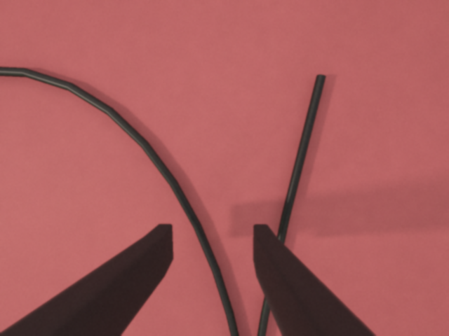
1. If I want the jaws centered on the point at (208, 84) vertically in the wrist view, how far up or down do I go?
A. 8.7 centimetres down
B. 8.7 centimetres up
B
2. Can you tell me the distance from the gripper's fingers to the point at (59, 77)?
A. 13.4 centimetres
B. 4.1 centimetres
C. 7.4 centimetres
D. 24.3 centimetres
A
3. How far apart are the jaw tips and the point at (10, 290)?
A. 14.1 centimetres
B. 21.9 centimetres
A
